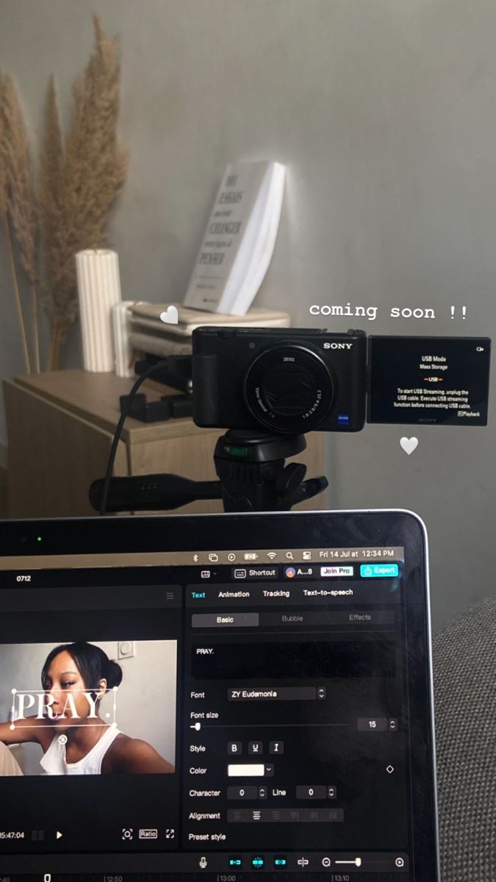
**Between the white ribbed vase and the black cable, which is nearer the lens? Reply in plain English.**
The black cable is in front.

**Between the white book at pixel (x=237, y=239) and the camera lens, which is nearer the lens? Reply in plain English.**
The camera lens is in front.

**Any idea how wide the camera lens is, in centimeters? Reply in plain English.**
Approximately 5.3cm.

**How much length does the white book at pixel (x=237, y=239) have, in centimeters? Reply in plain English.**
It comes to about 18.7cm.

